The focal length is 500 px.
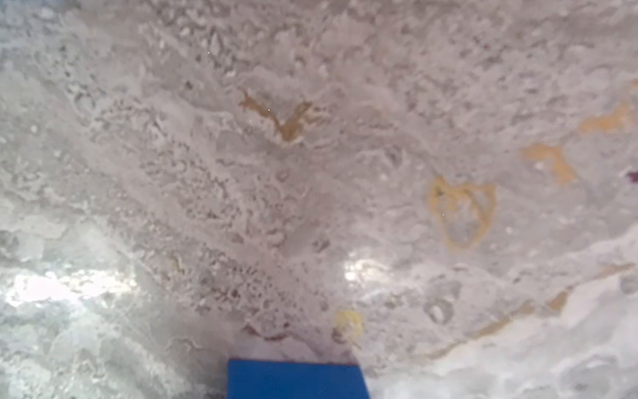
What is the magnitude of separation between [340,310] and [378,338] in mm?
12

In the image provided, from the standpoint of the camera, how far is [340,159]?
10.7 centimetres

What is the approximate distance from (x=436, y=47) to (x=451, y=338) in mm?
61

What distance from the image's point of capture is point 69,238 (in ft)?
0.34

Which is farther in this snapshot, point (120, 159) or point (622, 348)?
point (622, 348)

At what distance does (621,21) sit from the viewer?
108 mm

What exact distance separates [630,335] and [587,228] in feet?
0.10

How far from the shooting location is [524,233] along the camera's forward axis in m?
0.12

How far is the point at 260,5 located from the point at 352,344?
2.88 inches

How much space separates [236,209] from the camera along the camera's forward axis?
0.11m

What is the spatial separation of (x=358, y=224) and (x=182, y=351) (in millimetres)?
50

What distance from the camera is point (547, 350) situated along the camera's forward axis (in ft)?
0.42

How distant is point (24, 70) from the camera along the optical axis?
0.298 feet

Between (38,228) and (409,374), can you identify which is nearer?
(38,228)

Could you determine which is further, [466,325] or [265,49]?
[466,325]

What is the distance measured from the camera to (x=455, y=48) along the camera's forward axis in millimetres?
104

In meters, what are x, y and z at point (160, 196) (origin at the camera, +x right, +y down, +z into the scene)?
(-0.034, -0.001, 0.103)

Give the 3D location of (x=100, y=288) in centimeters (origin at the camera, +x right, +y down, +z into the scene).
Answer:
(-5.0, 1.9, 10.7)

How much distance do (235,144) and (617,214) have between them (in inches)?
3.20

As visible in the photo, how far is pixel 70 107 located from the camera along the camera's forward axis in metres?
0.09

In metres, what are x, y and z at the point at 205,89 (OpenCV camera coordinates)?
(-0.023, -0.020, 0.098)
